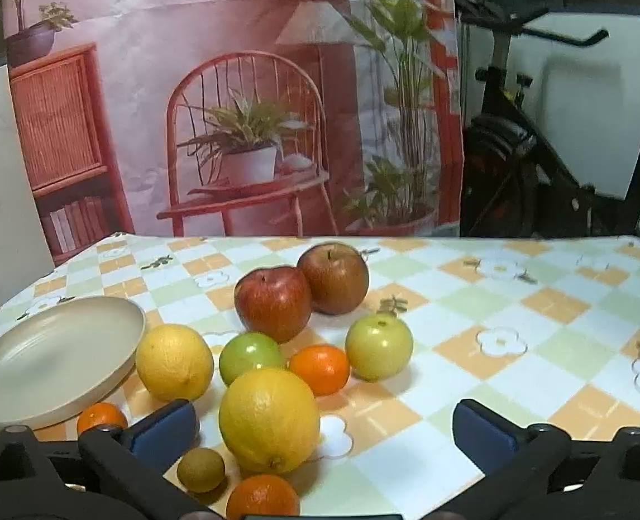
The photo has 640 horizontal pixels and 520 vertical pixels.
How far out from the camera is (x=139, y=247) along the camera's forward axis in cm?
61.7

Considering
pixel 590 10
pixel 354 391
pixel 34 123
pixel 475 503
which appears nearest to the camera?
pixel 475 503

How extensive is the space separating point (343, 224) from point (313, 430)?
100.0 centimetres

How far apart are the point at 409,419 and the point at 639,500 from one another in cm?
20.5

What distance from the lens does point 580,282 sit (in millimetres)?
372

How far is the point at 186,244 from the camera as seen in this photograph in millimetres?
595

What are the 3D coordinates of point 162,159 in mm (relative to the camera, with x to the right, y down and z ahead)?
(-359, -236, 890)

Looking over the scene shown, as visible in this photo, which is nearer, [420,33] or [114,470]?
[114,470]

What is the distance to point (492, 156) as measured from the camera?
50.07 inches

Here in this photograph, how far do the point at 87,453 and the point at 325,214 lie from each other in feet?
3.57

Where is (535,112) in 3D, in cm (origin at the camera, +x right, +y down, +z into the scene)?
(81.2, -58.0, 136.8)

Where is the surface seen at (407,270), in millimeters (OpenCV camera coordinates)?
(94, 11, 442)

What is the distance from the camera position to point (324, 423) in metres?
0.25

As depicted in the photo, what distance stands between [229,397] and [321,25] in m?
1.01

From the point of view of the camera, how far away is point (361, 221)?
1207 millimetres

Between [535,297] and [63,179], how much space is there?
0.90 meters

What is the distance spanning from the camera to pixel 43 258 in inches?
41.01

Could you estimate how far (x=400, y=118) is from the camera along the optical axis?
3.807ft

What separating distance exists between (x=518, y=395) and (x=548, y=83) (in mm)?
1454

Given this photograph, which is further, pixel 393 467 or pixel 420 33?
pixel 420 33

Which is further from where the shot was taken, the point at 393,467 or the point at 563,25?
the point at 563,25

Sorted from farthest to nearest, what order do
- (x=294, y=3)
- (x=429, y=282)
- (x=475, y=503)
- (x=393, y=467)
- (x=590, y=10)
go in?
(x=590, y=10) → (x=294, y=3) → (x=429, y=282) → (x=393, y=467) → (x=475, y=503)

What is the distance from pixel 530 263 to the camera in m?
0.42
